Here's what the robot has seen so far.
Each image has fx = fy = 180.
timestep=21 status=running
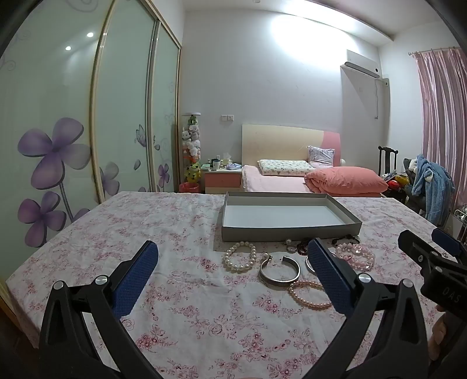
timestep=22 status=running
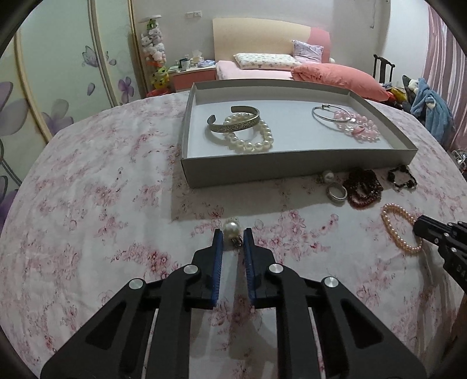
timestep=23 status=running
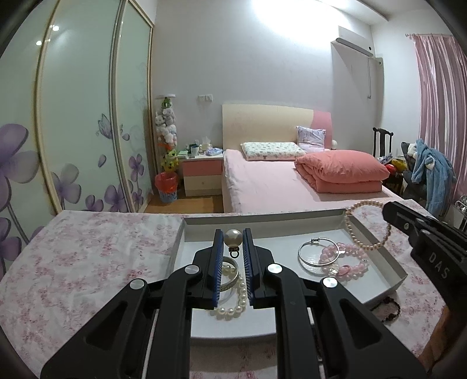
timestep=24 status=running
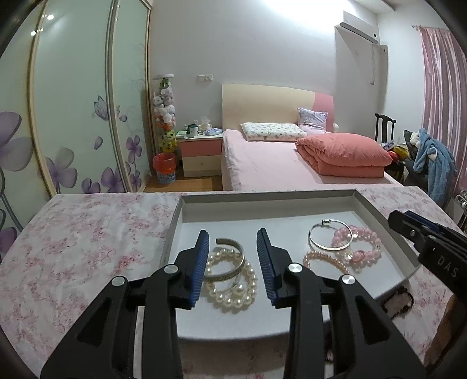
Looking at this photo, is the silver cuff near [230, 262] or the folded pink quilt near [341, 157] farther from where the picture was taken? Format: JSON {"value": "folded pink quilt"}
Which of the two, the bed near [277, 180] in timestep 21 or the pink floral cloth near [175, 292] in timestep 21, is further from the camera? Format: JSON {"value": "bed"}
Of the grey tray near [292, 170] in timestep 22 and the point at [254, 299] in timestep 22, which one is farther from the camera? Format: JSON {"value": "grey tray near [292, 170] in timestep 22"}
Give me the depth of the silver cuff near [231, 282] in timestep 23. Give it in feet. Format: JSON {"value_ft": 0.7}
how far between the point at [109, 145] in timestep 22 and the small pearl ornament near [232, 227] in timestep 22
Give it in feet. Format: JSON {"value_ft": 0.7}
